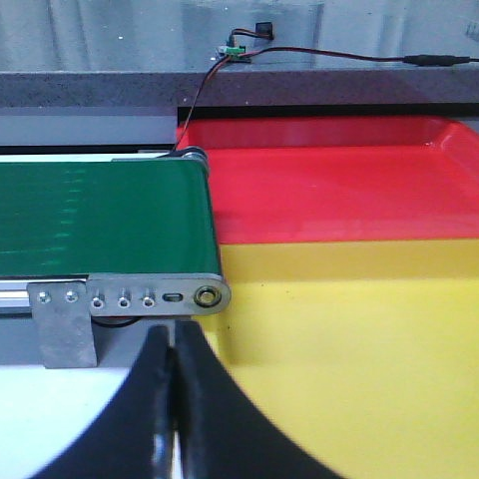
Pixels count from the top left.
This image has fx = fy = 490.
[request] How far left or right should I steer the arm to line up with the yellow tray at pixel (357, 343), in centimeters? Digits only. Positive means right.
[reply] 11.9
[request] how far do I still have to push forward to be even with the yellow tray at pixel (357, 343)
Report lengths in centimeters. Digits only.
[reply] 17.9
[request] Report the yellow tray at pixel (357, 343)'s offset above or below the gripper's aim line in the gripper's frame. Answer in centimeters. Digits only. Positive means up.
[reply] -11.3
